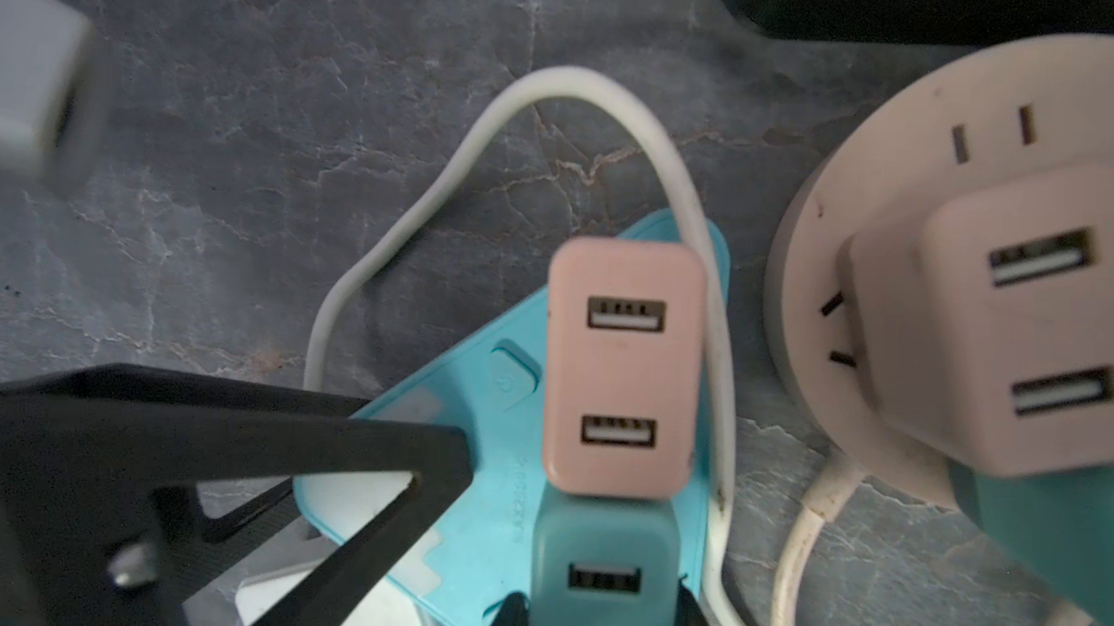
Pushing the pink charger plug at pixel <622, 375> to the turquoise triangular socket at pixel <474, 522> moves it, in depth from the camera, farther
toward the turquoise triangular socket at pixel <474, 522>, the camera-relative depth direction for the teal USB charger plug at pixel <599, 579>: farther
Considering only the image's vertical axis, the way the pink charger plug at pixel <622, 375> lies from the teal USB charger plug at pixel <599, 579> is up.
